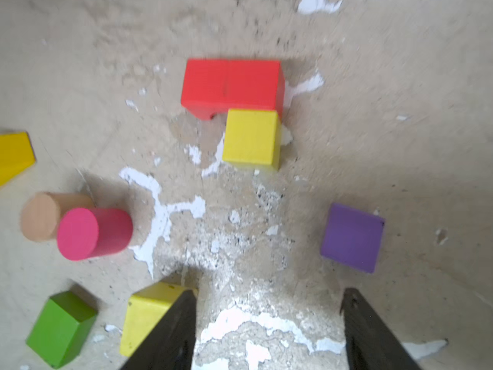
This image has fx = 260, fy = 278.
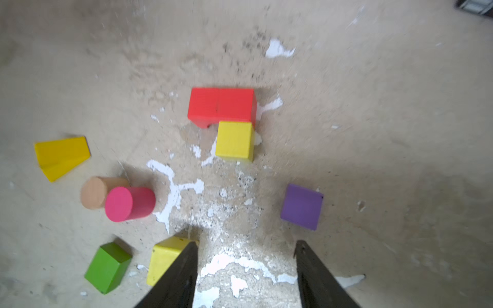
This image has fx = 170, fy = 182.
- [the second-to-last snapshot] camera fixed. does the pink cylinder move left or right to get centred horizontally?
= right
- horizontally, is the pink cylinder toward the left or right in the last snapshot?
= left
